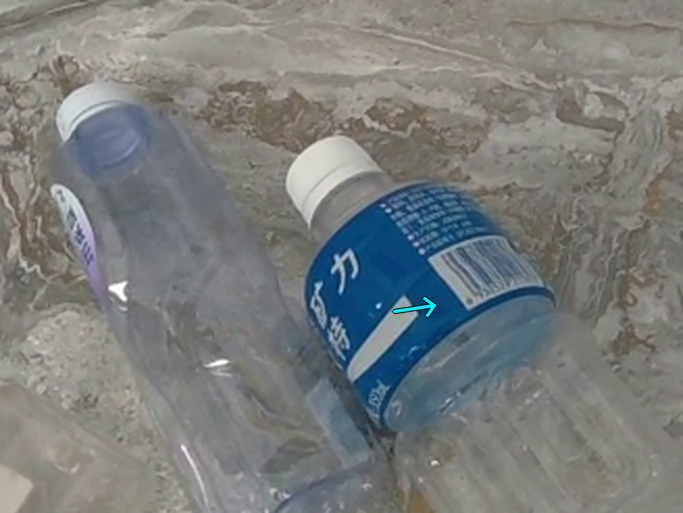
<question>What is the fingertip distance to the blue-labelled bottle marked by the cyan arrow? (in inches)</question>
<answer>4.8</answer>
